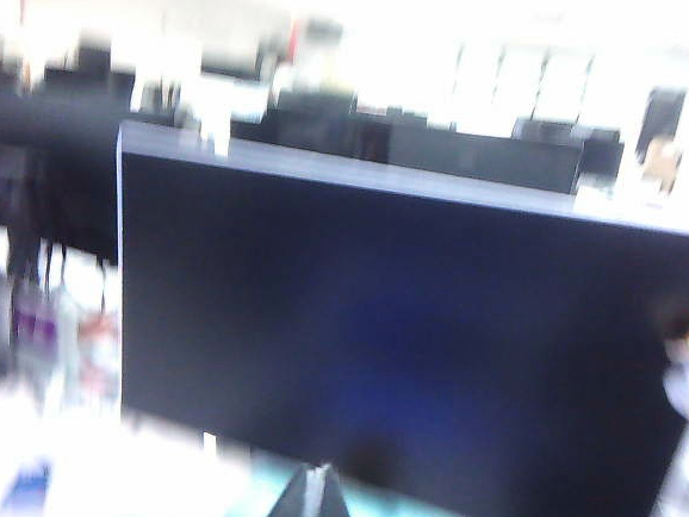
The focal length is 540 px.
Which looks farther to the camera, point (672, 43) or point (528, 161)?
point (672, 43)

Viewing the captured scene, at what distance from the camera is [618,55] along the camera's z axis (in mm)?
3405

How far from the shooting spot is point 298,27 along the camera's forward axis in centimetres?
413.0

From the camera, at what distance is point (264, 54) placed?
167.92 inches

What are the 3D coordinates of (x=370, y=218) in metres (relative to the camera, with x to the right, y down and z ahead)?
(0.022, -0.034, 0.463)

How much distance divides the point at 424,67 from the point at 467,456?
3756 mm

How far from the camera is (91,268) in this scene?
3.418 feet

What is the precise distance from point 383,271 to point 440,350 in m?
0.087

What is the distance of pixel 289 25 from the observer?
4.158 metres

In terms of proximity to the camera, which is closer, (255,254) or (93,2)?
(255,254)

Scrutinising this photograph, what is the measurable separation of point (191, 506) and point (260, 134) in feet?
1.881

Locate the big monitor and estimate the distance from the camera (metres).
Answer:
(417, 337), 0.479 metres

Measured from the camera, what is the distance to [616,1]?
131.20 inches

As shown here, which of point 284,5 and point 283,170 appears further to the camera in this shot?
point 284,5

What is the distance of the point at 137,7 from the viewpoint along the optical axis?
3674 millimetres

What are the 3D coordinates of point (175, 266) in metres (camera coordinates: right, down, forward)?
(-0.165, 0.008, 0.538)

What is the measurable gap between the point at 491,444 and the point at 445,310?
0.433 feet

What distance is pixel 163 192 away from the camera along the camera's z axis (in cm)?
51.8
